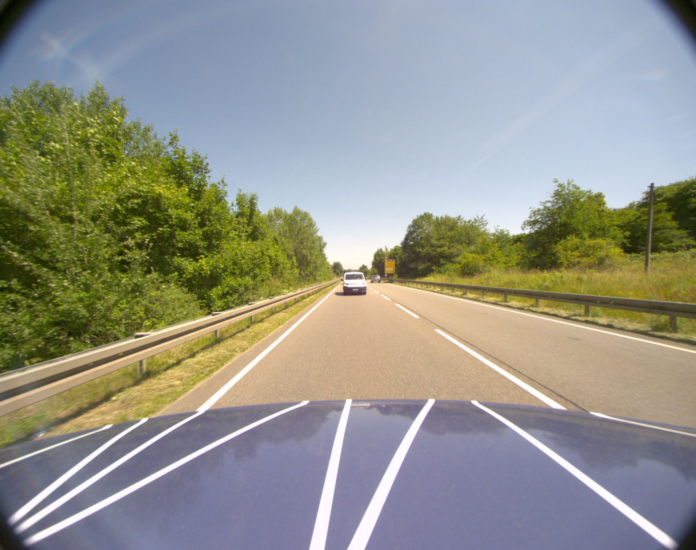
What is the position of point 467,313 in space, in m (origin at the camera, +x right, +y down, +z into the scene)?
(4.53, 1.37, 9.36)

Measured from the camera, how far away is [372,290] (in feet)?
77.6

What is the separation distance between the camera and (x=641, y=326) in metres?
7.38

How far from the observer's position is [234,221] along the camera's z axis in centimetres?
1358

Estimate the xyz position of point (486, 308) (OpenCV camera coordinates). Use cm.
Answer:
(588, 132, 1044)

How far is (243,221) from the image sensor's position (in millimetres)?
14138

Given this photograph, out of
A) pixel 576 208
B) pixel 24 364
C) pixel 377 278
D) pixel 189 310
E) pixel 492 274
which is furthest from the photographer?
pixel 377 278

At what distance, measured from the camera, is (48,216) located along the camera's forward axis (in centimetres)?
510

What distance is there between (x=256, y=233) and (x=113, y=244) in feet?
31.2

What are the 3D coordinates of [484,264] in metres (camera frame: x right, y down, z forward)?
(12.55, -1.27, 22.79)

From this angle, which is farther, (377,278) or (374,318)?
(377,278)

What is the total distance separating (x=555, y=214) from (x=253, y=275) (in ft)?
85.1

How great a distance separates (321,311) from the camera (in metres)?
11.4

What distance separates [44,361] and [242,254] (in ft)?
23.7

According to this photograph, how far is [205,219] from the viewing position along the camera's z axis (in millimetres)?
10113

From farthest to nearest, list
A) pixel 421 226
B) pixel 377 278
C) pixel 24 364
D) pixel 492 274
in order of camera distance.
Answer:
pixel 377 278 > pixel 421 226 > pixel 492 274 > pixel 24 364

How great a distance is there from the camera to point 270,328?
7.68 meters

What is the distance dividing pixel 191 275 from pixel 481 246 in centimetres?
3306

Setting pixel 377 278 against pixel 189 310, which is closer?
pixel 189 310

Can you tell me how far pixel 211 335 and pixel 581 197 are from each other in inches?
1130

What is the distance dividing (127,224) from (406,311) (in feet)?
32.7

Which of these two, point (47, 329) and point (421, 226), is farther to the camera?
point (421, 226)

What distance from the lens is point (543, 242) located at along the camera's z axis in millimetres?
23415
